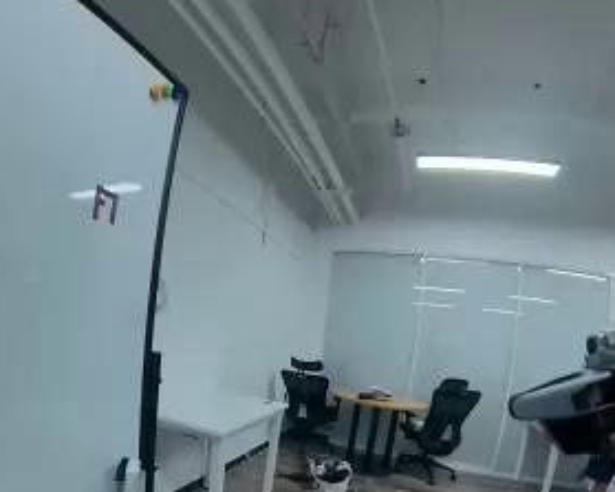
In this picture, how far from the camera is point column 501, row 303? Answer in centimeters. Close to 382.1 centimeters.
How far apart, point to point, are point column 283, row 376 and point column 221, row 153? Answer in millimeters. Just about 2296 millimeters.
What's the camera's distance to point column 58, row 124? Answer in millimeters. I'd say 445 millimeters.
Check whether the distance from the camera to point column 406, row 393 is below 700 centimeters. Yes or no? Yes.
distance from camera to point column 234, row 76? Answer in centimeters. 211.5 centimeters or so.
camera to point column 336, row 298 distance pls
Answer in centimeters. 441.1 centimeters or so.
